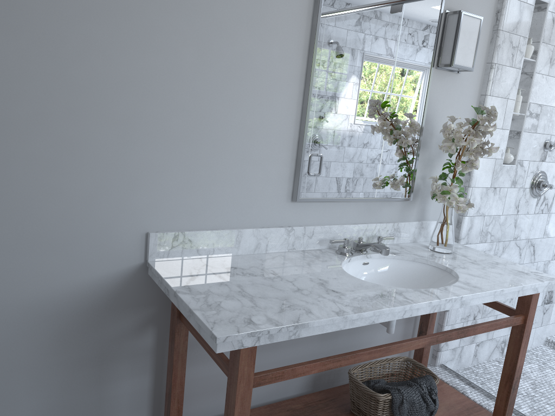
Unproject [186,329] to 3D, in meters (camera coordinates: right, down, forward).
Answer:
(-0.34, 0.46, 1.82)

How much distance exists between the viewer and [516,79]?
5448mm

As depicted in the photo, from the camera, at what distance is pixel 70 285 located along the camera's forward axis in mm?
1657

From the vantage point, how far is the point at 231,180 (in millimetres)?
1884

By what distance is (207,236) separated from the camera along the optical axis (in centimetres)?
186

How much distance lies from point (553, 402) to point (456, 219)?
8.08 ft

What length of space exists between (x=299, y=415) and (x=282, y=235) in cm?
81

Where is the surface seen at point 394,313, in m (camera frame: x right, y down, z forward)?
(0.39, 0.35, 1.60)

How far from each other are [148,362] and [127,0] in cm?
131

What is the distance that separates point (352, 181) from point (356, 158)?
106 mm

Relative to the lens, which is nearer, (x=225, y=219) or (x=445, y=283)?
(x=225, y=219)

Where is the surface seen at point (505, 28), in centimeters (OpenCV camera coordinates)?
(271, -213, 571)

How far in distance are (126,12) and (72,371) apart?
1257 mm

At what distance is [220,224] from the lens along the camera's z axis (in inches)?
75.0

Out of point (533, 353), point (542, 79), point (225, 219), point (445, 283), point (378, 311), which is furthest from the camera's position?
point (542, 79)

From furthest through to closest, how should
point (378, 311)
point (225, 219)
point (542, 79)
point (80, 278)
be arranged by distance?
point (542, 79)
point (225, 219)
point (80, 278)
point (378, 311)

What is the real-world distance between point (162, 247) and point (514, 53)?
5.30 m

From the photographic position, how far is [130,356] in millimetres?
1833

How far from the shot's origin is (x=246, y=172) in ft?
6.27

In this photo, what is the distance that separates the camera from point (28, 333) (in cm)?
162

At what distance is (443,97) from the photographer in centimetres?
239

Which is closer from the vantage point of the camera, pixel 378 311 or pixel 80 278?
pixel 378 311
